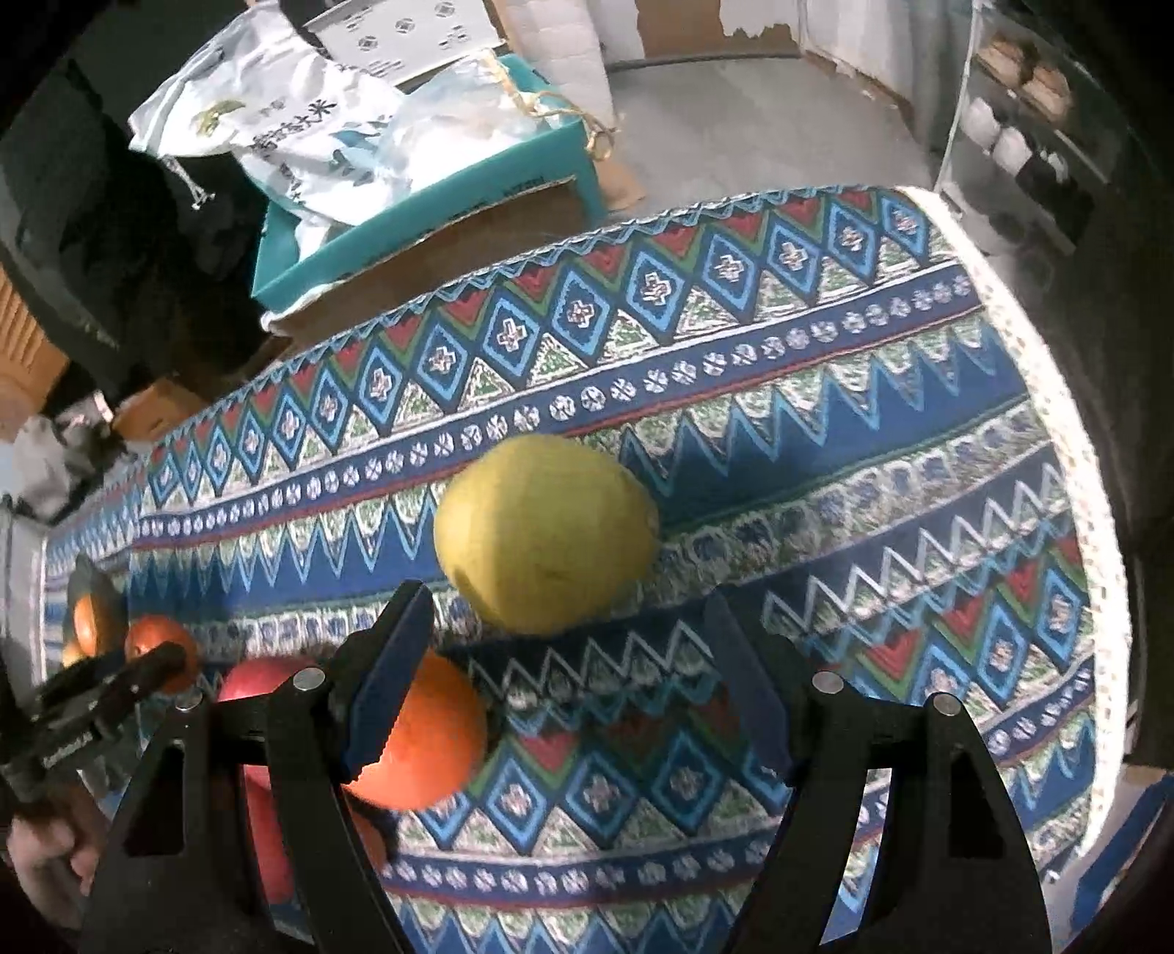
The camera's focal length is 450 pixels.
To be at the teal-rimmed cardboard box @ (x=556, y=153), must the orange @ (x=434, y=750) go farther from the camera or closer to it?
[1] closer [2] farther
2
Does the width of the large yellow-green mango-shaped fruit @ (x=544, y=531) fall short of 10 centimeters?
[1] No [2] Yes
2
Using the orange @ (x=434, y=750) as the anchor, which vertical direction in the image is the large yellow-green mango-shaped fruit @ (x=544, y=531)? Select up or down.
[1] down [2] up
2
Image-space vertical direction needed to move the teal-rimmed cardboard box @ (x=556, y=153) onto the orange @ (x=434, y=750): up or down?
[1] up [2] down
2
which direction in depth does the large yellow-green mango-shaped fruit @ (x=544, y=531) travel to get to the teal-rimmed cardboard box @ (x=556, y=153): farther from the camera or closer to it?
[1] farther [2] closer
1
